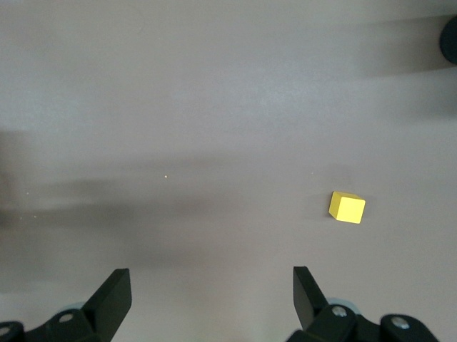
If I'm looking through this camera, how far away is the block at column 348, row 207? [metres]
It's 0.548 metres away.

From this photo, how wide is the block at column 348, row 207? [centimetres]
6.5 centimetres

